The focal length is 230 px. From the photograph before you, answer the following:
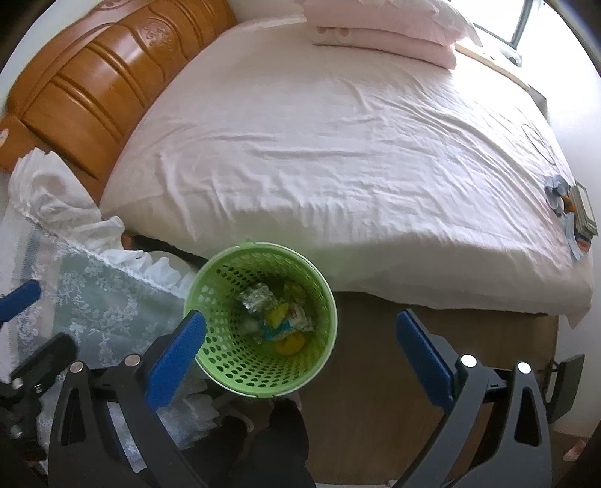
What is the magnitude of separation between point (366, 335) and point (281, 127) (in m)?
0.77

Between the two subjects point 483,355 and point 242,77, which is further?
point 483,355

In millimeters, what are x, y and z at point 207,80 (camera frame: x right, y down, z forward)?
(-342, -622, 641)

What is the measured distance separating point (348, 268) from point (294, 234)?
0.404 ft

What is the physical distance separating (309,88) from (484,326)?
116.9 cm

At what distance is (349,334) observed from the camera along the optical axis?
2.735ft

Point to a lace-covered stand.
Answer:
(98,300)

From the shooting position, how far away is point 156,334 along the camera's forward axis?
371 mm

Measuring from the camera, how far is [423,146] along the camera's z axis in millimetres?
476

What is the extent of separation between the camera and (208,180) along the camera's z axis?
0.48m

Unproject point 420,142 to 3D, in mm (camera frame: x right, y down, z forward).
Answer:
(301, -265, 481)

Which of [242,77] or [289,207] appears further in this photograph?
[242,77]

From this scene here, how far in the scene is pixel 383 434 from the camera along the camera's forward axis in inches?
26.83

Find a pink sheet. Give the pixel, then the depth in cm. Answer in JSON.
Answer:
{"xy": [338, 149], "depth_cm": 47.9}

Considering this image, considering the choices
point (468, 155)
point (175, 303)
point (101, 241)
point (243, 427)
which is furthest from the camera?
point (243, 427)

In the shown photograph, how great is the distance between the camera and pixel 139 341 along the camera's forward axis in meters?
0.33

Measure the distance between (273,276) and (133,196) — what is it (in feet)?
1.44

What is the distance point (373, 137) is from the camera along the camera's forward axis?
1.606 ft

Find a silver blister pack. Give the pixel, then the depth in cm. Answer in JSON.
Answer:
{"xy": [257, 296], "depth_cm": 50.5}

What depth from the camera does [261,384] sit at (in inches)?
13.94

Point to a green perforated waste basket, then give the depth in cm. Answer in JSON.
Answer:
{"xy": [225, 360], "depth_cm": 39.8}
